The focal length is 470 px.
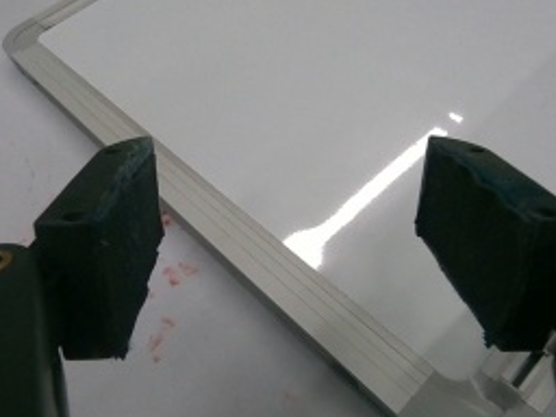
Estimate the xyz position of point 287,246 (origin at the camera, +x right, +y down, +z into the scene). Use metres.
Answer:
(0.003, 0.012, 0.155)

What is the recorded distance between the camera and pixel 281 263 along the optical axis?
0.152 metres

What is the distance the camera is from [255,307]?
0.514 feet

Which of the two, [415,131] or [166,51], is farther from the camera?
[166,51]

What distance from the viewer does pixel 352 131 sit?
0.626ft

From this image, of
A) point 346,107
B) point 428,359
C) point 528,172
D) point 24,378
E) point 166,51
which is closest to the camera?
point 24,378

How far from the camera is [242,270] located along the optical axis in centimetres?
15.2

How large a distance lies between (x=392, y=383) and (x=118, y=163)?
9.0cm

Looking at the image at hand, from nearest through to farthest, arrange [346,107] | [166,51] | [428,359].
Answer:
[428,359], [346,107], [166,51]

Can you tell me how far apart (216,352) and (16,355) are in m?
0.098

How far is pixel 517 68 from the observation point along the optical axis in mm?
196

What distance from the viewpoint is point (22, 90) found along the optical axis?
243mm

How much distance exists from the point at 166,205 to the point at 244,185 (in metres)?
0.031

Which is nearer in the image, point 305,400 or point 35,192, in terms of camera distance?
point 305,400

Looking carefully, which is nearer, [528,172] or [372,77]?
[528,172]

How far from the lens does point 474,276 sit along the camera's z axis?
90 millimetres

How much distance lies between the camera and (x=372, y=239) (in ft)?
0.531

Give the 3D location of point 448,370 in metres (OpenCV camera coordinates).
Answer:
(0.048, 0.046, 0.135)

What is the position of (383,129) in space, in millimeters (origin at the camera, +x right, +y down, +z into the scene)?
(42, -32, 189)

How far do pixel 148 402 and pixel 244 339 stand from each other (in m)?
0.034

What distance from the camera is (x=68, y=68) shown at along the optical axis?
230 mm

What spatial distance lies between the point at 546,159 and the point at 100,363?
169mm

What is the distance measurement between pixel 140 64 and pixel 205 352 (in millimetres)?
151
